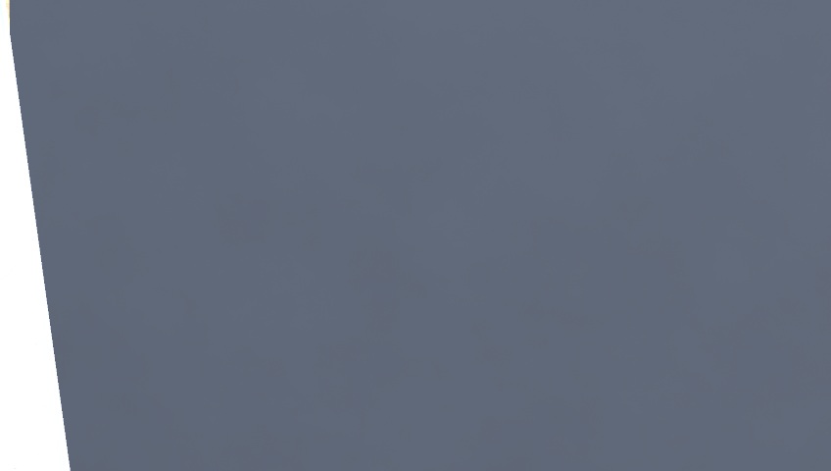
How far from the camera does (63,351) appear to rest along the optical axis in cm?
138.7

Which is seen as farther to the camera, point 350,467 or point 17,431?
point 350,467

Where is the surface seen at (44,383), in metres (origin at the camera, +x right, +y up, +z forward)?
(-0.116, -0.046, 0.823)

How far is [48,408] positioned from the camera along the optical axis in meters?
0.83

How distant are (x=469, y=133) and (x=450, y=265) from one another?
0.08 meters

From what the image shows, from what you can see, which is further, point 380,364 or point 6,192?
point 380,364

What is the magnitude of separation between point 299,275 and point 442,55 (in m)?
0.15

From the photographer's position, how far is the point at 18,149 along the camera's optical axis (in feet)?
2.55

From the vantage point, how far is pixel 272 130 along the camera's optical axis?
4.220 ft

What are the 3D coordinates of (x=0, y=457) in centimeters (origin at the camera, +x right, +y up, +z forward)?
(-12.8, -6.9, 81.8)

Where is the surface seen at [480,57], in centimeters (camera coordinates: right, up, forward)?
(3.1, 8.3, 123.9)

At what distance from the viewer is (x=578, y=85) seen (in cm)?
123.5

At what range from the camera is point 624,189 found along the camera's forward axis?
1.26 m

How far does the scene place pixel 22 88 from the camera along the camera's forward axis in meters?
1.31

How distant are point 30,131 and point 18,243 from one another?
1.763 ft

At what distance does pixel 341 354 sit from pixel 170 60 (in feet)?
0.59

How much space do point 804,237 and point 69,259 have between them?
37.7 centimetres

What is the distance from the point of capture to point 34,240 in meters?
0.81

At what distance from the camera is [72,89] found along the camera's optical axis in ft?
4.27

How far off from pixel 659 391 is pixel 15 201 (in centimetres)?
58.9

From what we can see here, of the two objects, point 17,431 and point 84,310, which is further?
point 84,310
